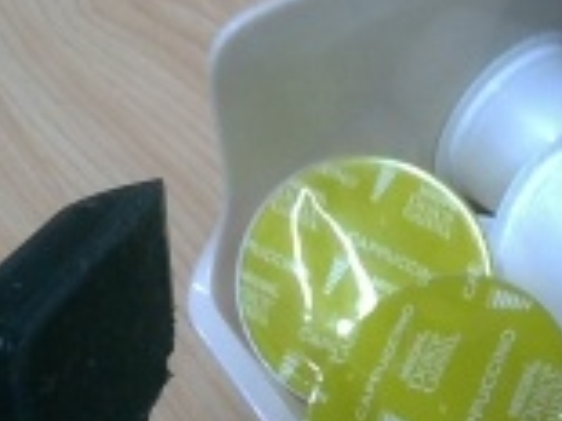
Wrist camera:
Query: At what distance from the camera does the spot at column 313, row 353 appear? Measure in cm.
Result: 15.8 cm.
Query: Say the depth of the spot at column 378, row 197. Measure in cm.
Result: The camera is 16.3 cm from the spot at column 378, row 197.
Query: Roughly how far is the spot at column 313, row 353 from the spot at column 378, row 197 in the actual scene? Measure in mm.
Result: About 34 mm.
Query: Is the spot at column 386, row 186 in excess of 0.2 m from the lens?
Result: no
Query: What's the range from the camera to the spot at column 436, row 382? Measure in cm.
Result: The camera is 12.6 cm from the spot at column 436, row 382.
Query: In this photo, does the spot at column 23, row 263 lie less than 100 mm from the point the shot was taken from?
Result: yes
